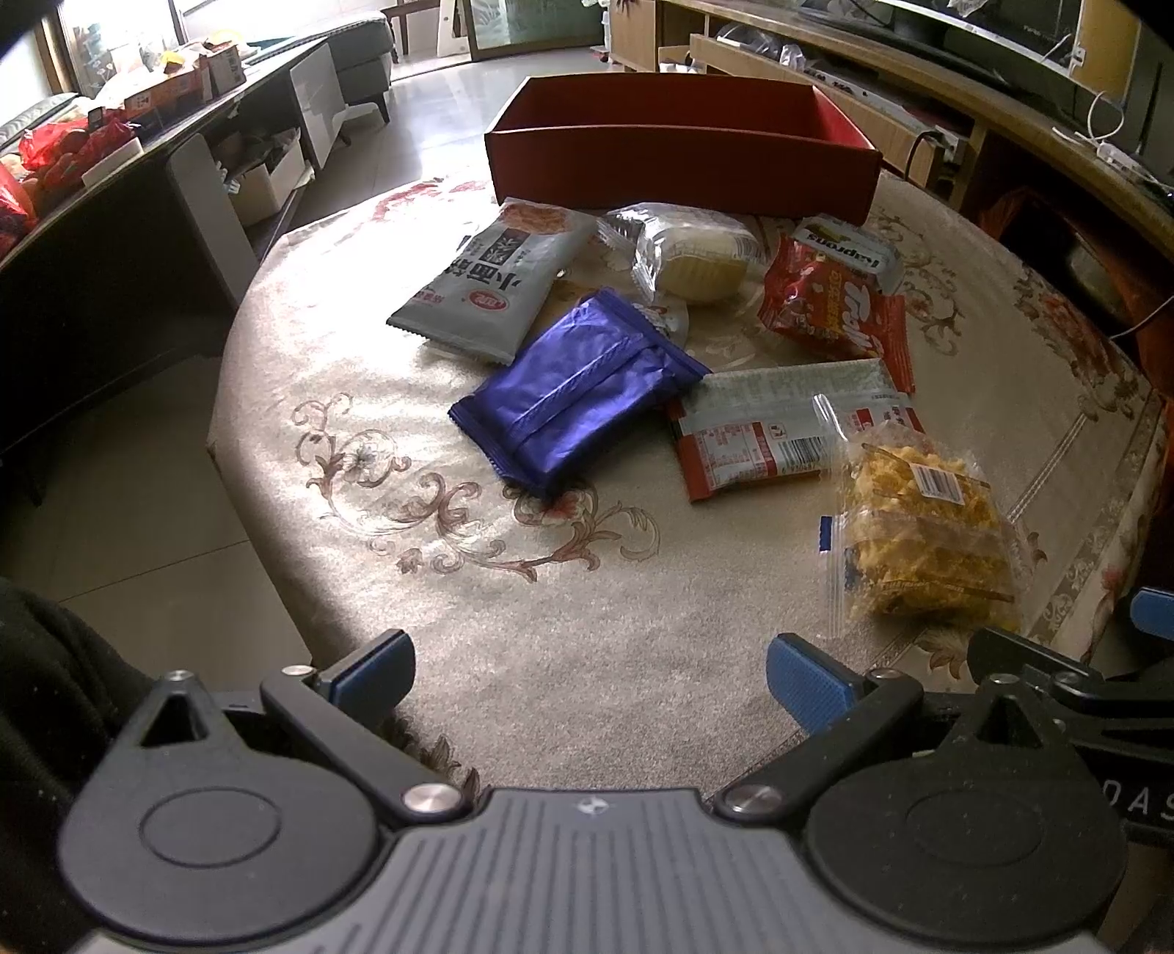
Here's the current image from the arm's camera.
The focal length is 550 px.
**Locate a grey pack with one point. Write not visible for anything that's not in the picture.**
(x=491, y=289)

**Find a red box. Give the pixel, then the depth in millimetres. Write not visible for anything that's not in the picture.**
(x=682, y=158), 316mm

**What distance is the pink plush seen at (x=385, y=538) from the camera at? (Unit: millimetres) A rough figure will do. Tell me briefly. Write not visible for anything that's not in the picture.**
not visible

